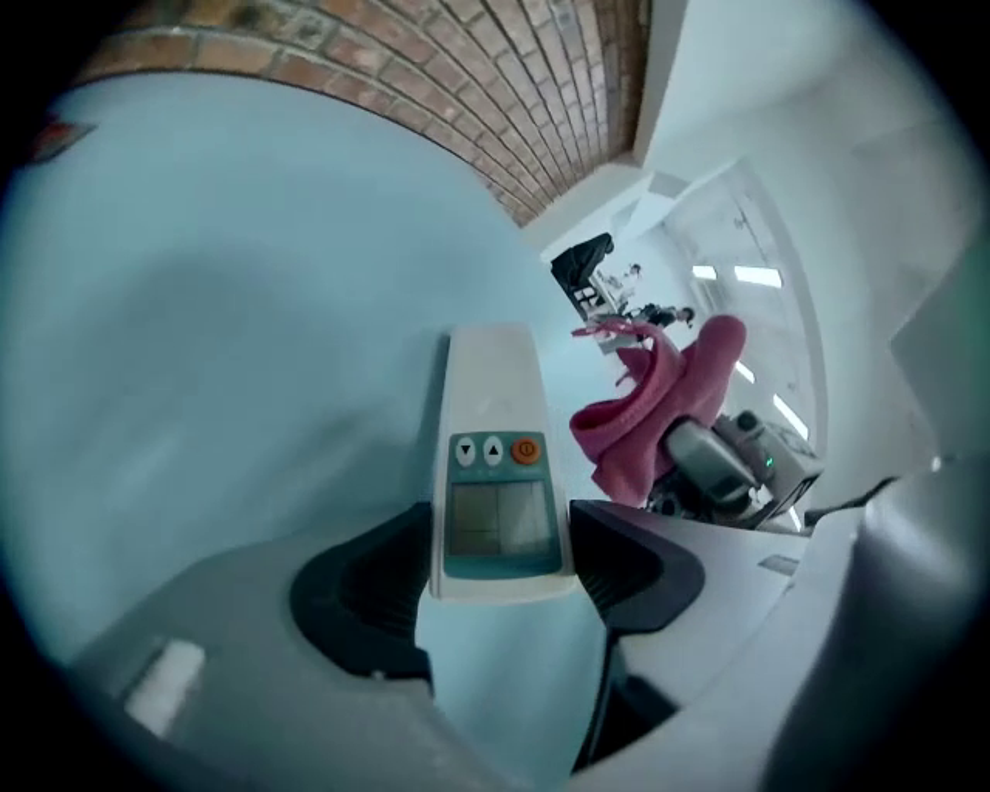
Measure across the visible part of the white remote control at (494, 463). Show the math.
Physical size: about 4.7 cm
Opposite edges: (435, 463), (549, 463)
Apparent size = 549 - 435 = 114 px
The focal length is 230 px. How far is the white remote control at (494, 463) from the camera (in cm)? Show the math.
Distance = focal length * physical size / apparent size = 230 * 4.7 / 114 = 9.5 cm
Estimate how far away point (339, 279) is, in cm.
11.2
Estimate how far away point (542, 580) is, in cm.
6.8
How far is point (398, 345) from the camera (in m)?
0.128
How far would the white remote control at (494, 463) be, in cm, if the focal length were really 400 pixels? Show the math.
Distance = focal length * physical size / apparent size = 400 * 4.7 / 114 = 16.5 cm
